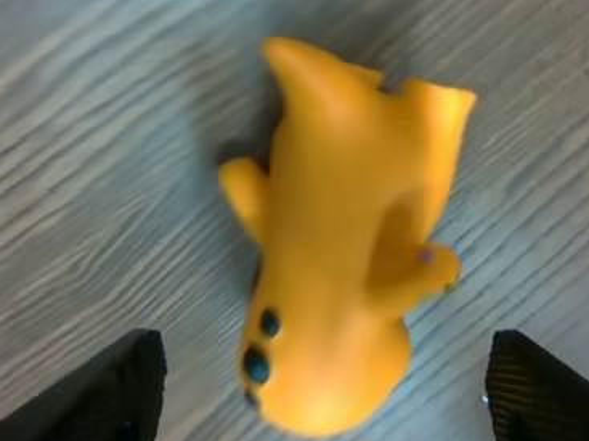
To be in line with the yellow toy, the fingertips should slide nine millimetres to the right.
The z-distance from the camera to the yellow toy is one hundred sixty-three millimetres.
